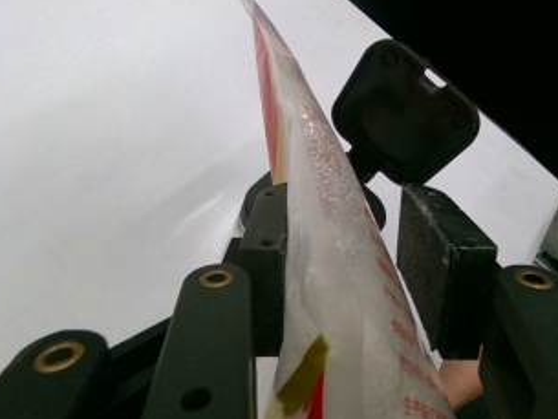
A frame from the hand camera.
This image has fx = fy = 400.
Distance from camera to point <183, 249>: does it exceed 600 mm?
No
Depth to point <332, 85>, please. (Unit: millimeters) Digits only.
396
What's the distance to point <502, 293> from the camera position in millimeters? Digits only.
69
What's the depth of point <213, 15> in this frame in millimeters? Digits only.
392
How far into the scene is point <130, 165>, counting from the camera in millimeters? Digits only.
302
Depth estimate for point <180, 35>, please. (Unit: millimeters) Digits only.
370
